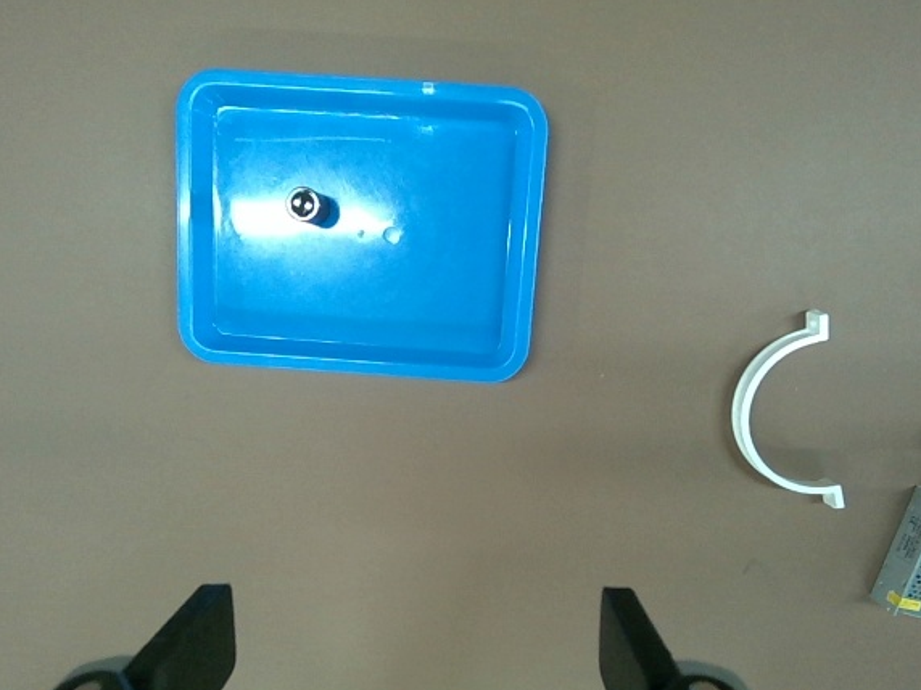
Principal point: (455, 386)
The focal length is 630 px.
how far is the white curved clip from the camera along each axis (x right, y up, z forward)? give three numbers in millimetres.
Answer: 338, 60, 580
